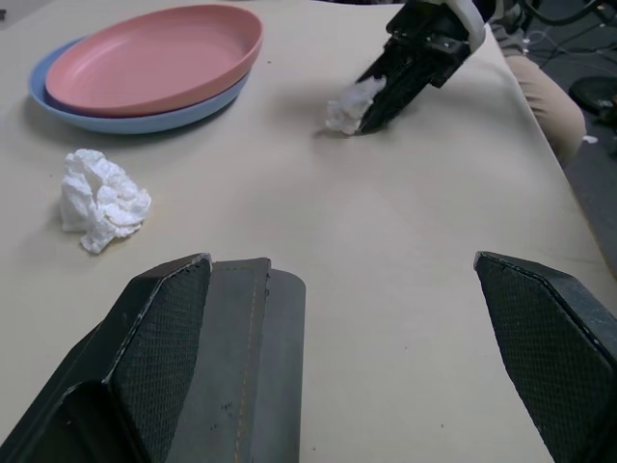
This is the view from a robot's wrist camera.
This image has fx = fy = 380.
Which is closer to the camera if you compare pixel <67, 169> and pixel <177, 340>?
pixel <177, 340>
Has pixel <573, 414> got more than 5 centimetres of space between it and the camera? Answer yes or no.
yes
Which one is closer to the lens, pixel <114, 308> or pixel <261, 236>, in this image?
pixel <114, 308>
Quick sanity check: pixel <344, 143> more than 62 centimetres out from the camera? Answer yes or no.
no
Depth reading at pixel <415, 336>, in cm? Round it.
18
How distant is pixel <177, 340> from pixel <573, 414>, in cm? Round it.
7
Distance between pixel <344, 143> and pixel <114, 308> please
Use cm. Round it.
25
